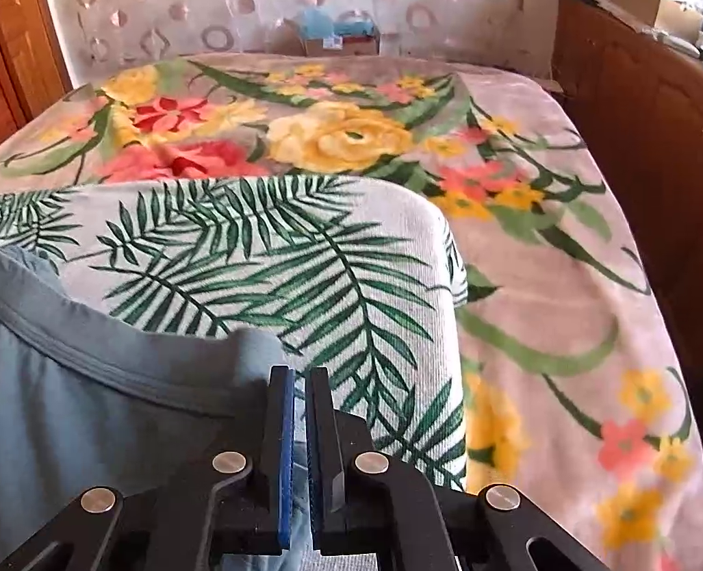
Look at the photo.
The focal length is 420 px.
- Find the depth of the floral blanket at pixel x=540, y=286. Round it. Don't guess: give "none" if it isn't shown.
- 55 centimeters.
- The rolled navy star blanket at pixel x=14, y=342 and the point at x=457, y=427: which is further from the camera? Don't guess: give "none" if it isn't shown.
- none
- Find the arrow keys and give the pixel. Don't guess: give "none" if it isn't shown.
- none
- Guess how far the point at x=582, y=53 is from the lens. Round it.
- 133 centimeters.
- What's the range from the camera to the point at x=563, y=35? Round it.
- 146 centimeters.
